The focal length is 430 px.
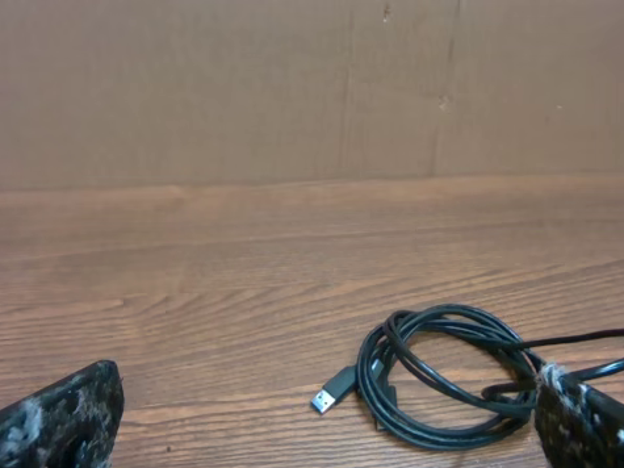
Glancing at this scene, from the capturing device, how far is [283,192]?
584 millimetres

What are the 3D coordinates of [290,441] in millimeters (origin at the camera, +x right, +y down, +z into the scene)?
(-13, 130, 268)

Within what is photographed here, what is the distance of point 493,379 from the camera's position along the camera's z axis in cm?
31.1

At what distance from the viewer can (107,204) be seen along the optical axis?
0.545 m

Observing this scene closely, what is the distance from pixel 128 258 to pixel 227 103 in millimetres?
237

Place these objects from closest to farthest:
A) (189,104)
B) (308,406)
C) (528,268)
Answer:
1. (308,406)
2. (528,268)
3. (189,104)

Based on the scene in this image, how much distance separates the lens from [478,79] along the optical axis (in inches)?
23.37

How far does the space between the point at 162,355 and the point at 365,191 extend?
36.1 cm

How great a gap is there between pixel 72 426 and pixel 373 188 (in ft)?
1.807

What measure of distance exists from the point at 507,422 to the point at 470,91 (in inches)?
18.63

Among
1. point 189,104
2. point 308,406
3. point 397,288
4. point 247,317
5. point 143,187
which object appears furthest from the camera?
point 143,187

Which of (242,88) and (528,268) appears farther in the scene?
(242,88)

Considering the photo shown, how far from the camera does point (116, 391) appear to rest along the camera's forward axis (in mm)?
95

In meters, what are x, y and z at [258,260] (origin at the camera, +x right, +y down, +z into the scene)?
(-0.055, 0.028, 0.442)

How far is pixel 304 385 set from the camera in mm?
305

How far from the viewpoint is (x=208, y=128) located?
56.5cm

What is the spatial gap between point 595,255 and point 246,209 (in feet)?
1.350

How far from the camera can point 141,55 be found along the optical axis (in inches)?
20.20

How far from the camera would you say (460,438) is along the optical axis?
0.856ft

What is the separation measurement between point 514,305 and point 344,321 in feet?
0.526

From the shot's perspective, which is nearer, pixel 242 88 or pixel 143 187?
pixel 242 88

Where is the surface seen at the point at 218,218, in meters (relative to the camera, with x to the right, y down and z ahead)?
(-0.110, -0.018, 0.516)

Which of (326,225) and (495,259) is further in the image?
(326,225)
